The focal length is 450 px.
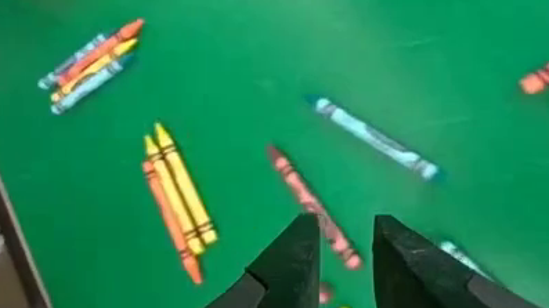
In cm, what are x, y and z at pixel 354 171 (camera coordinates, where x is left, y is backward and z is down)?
(-4.7, -25.6, 1.0)

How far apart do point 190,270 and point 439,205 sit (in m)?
0.17

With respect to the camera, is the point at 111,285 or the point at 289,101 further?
the point at 111,285

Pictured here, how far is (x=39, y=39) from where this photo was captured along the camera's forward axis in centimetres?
39.6

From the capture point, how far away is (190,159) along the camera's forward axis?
31.4 cm

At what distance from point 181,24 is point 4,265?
0.879 feet

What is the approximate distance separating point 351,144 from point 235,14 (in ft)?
0.39

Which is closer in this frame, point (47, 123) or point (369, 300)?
point (369, 300)

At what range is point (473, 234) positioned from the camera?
22.4 cm

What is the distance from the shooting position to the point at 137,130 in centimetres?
33.8

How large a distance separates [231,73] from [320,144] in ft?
0.26

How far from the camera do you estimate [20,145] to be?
0.41 m

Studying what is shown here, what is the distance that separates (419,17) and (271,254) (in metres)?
0.20

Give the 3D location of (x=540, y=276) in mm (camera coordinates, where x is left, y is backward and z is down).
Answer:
(-130, -208, 60)

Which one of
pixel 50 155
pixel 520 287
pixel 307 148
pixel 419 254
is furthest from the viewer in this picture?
pixel 50 155

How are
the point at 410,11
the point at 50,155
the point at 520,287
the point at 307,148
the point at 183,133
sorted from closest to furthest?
the point at 520,287, the point at 410,11, the point at 307,148, the point at 183,133, the point at 50,155

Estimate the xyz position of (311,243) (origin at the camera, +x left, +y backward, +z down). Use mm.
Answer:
(-7, -87, 17)

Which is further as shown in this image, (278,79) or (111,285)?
(111,285)

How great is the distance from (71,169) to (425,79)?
0.28 m

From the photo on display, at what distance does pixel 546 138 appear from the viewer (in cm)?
20.9

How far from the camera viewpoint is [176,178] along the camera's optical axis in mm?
315

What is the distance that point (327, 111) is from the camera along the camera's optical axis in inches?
10.39

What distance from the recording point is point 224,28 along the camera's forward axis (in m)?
0.30
